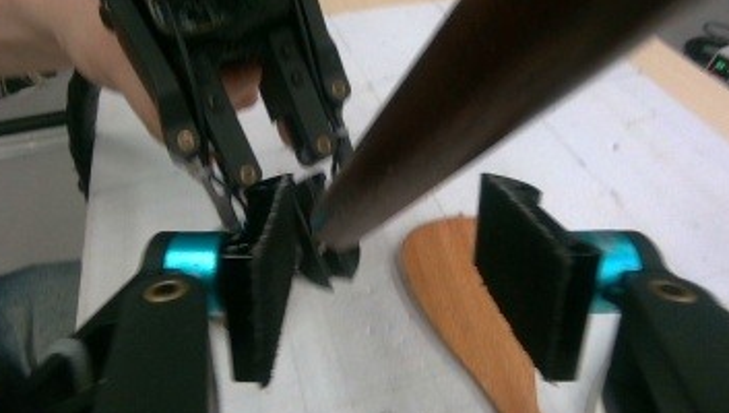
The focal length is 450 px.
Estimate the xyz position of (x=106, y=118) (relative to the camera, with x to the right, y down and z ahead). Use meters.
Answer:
(-0.231, -0.079, 0.386)

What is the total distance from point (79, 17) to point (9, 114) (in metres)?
1.525

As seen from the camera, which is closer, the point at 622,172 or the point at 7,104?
the point at 622,172

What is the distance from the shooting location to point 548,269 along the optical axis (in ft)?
0.249

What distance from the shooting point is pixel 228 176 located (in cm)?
15.1

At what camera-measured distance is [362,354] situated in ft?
0.850

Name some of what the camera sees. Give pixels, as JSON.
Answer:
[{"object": "handle", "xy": [523, 71]}]

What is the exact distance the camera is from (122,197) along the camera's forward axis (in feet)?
1.079

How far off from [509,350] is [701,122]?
0.963ft

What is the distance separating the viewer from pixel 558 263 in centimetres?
7.3

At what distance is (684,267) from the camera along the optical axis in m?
0.302

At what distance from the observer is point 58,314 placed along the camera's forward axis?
1.055 ft

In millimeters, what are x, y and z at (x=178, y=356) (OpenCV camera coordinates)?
(-23, 18, 54)

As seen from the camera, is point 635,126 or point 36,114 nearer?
point 635,126

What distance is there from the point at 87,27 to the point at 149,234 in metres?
0.159

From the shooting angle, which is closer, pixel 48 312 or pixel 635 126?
pixel 48 312

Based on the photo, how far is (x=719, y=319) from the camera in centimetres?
6.1

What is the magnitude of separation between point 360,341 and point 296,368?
0.039m
